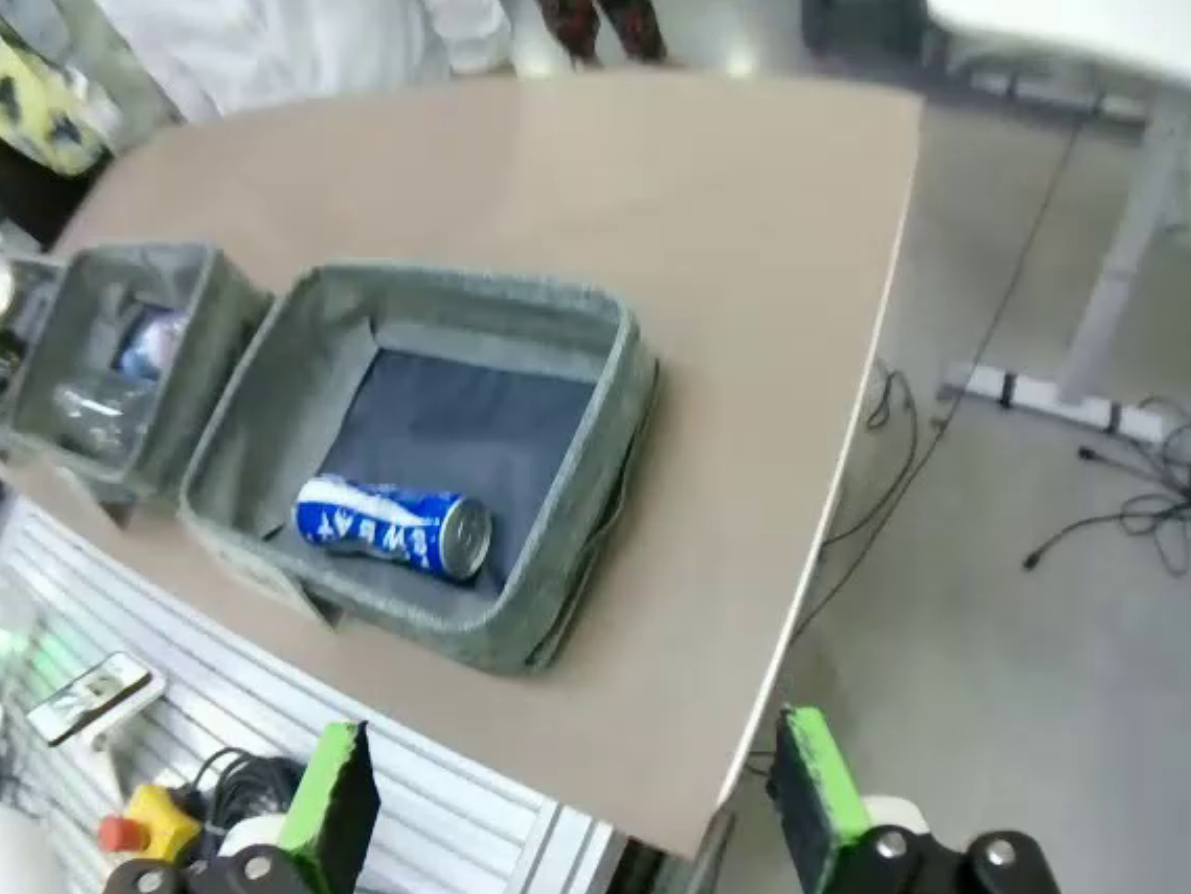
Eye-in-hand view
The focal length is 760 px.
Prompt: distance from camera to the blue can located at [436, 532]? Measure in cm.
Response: 44.2 cm.

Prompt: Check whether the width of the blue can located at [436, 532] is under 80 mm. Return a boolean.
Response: True

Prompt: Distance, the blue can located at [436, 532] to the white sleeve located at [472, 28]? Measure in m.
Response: 0.817 m.

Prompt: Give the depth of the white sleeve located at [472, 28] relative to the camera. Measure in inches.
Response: 34.9 in.

